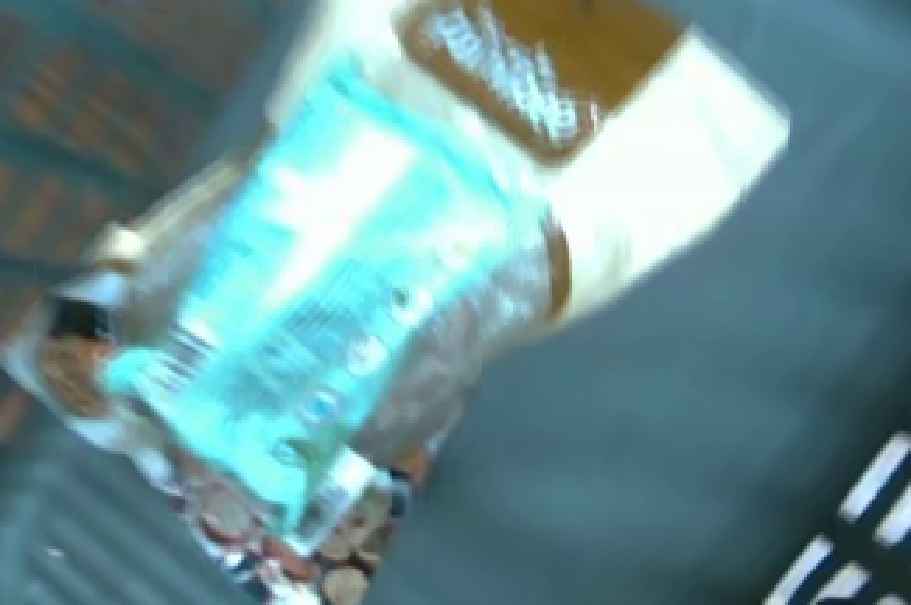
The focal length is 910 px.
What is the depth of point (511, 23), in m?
0.277
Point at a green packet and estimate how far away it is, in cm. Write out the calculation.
Position in the image: (377, 219)
Opposite edges: (204, 464), (449, 130)
Span in pixels = √((449 − 204)² + (464 − 130)²) = 414 px
Real span ≈ 12.0 cm
Depth = focal length × real span ÷ span in pixels = 910 × 12.0 ÷ 414 = 26.4 cm
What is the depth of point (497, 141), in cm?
27.3
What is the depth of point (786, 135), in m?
0.281
